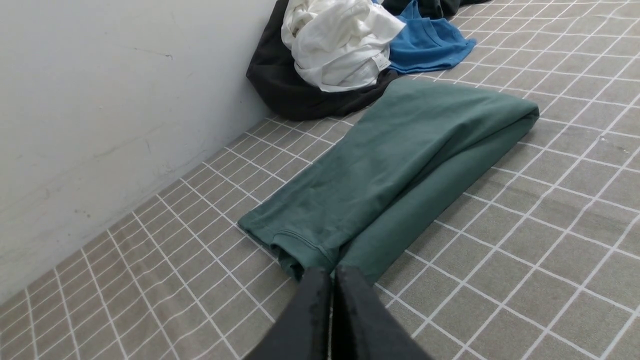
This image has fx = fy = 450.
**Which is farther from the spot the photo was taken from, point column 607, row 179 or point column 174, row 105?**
It's point column 174, row 105.

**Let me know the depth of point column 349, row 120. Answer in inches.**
28.4 inches or so.

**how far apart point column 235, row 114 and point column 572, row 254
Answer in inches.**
They're about 23.8 inches apart.

